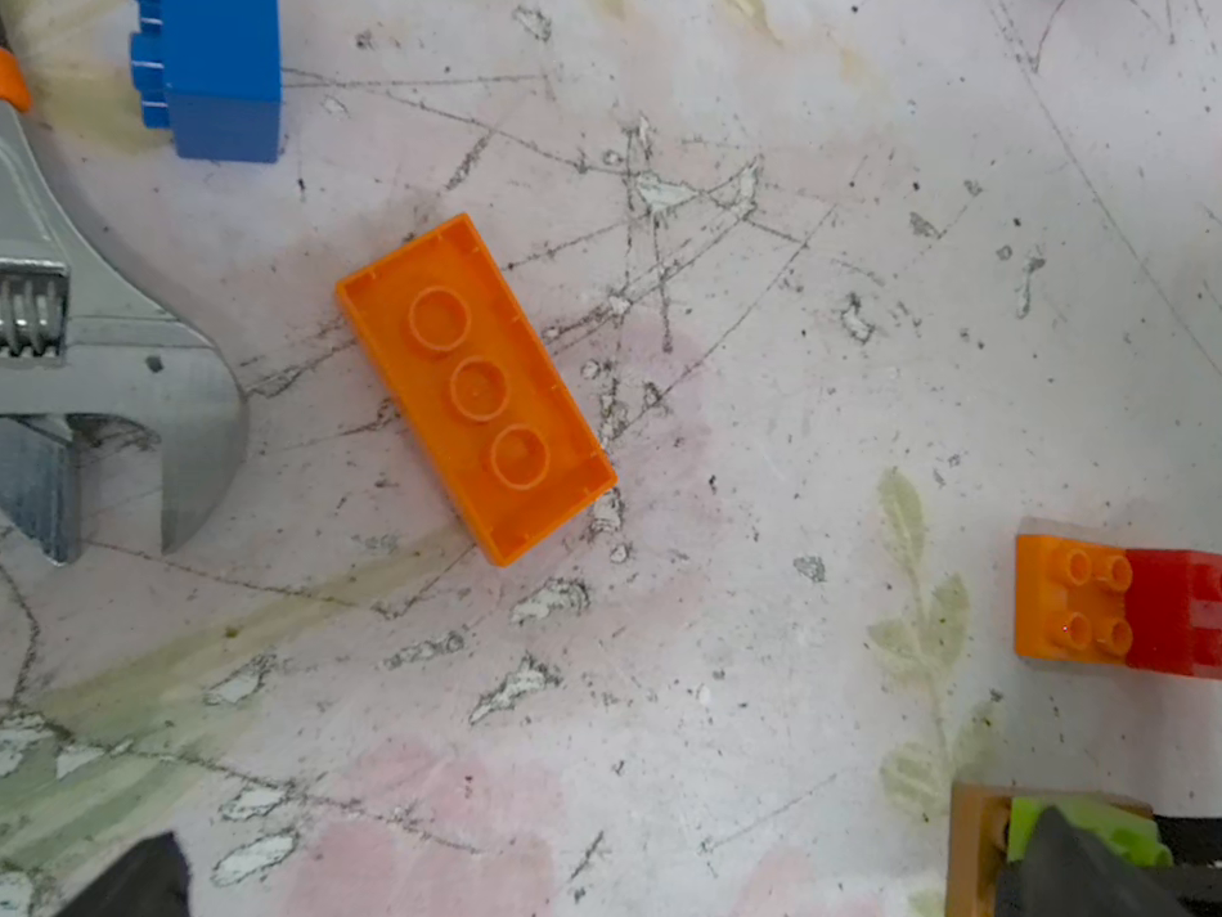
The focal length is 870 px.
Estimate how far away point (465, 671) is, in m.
0.185
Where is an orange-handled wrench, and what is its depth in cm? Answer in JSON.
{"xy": [37, 313], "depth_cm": 15.4}
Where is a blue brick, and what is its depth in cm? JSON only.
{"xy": [210, 32], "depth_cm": 15.1}
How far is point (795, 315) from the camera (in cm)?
22.9
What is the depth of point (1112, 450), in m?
0.268
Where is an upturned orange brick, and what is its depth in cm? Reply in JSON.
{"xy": [475, 386], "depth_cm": 18.2}
